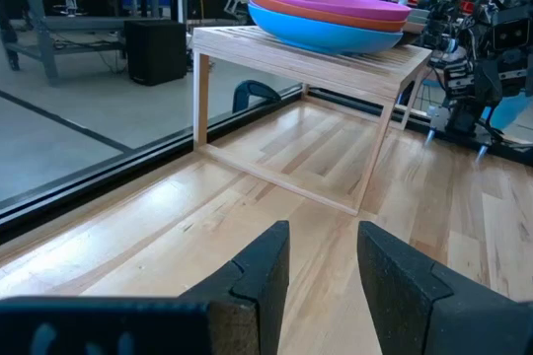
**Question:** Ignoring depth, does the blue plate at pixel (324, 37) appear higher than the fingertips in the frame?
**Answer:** Yes.

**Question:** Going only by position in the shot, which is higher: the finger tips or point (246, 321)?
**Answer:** In the shot, the finger tips appear higher than point (246, 321).

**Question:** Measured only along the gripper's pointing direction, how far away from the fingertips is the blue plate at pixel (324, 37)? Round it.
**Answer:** It's 11in.

